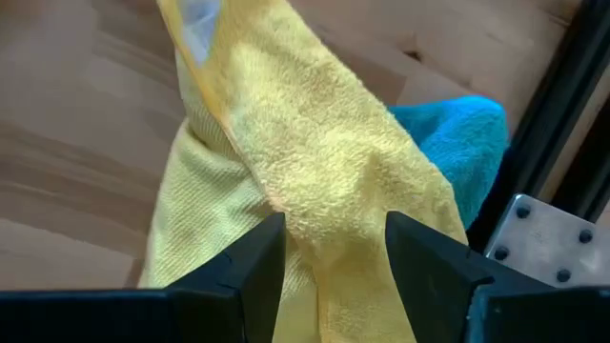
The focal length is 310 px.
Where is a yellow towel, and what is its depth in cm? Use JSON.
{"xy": [327, 165], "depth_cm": 14.3}
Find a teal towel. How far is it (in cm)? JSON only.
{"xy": [456, 128], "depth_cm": 17.7}
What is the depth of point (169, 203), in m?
0.164
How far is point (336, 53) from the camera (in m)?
0.182
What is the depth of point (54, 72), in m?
0.161
